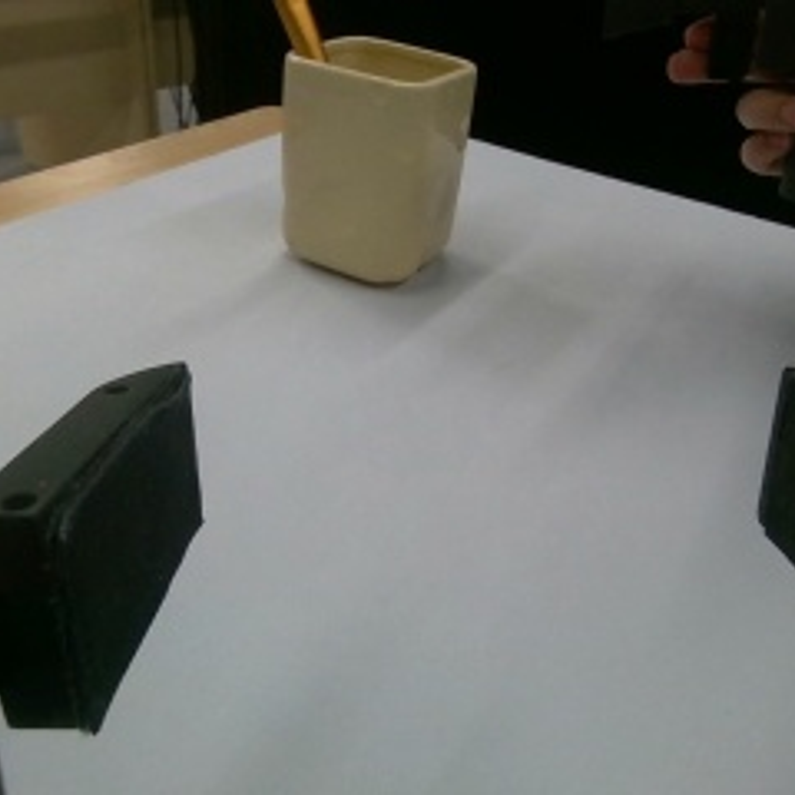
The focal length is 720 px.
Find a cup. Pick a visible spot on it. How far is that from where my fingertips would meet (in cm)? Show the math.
Where the fingertips would meet: at (471, 410), depth ≈ 11.2 cm
Cup: at (375, 104), depth ≈ 34.2 cm
Forward = object depth - fingertip depth = 34.2 - 11.2 = 23.0 cm
Right of the fingertips ≈ -2.5 cm
Down from the fingertips ≈ -14.2 cm
Straight-line distance = √(forward² + right² + down²) = √(23.0² + (-2.5)² + (-14.2)²) = 27.1 cm
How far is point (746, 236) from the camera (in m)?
0.52
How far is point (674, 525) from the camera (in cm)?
28.1
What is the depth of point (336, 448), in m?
0.29
